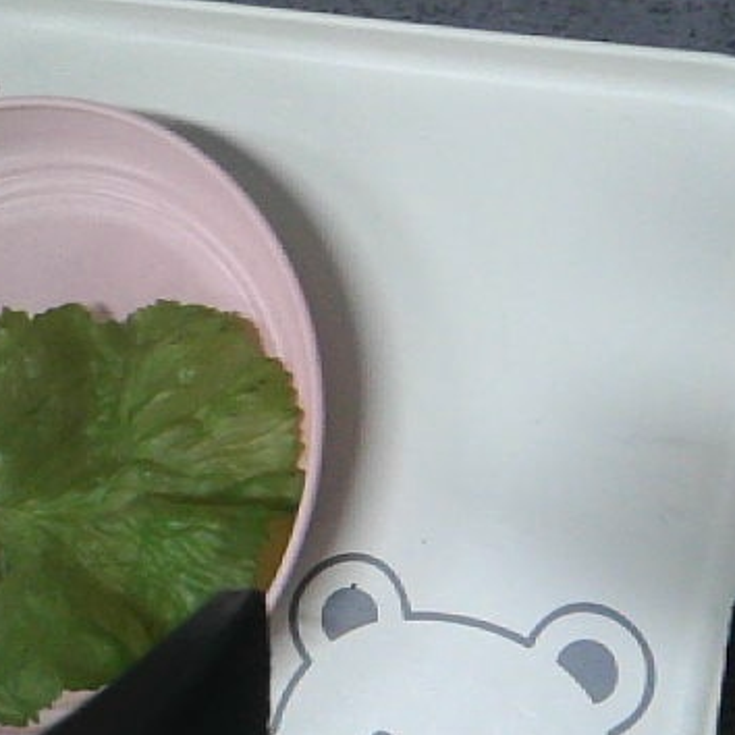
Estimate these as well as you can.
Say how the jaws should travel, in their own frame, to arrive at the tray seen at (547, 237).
For the jaws to reach the tray seen at (547, 237), they need to travel 1.6 centimeters right, 1.2 centimeters up and 18.7 centimeters forward.
